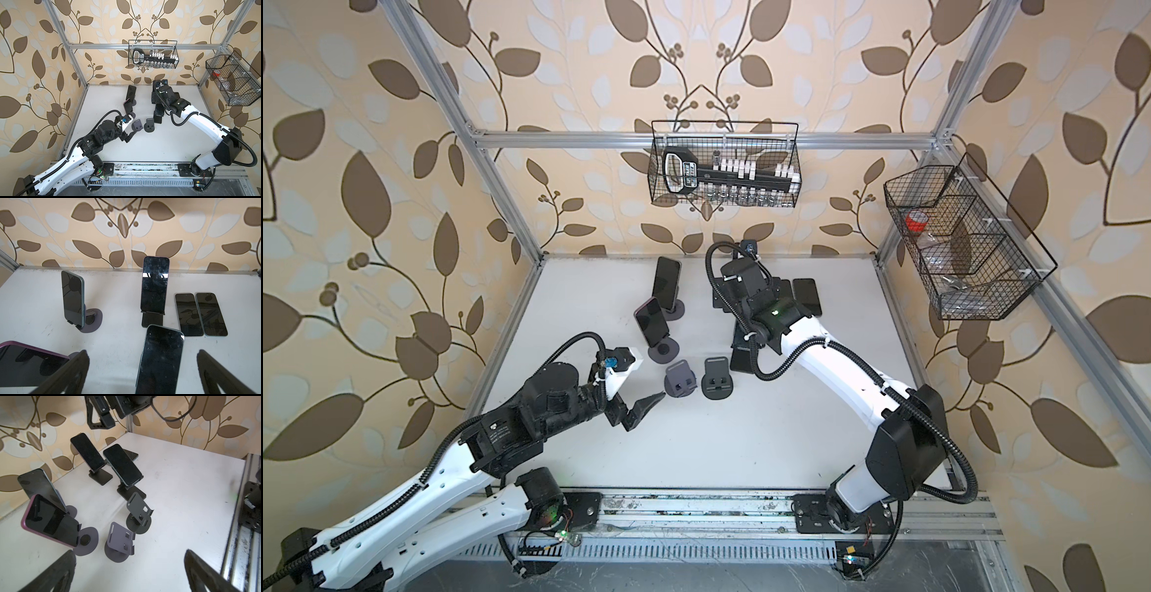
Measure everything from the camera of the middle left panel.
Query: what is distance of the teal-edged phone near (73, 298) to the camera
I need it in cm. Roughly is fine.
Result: Approximately 31 centimetres.
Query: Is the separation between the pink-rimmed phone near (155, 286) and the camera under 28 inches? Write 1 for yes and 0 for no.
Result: 1
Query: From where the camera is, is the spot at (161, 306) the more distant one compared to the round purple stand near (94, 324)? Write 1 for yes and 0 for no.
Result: 0
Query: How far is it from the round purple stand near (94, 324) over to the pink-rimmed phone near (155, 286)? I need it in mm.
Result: Around 245 millimetres, point to point.
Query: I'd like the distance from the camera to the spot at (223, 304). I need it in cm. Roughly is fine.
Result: Looks like 36 centimetres.
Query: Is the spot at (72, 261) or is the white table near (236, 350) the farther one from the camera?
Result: The spot at (72, 261), it's more distant.
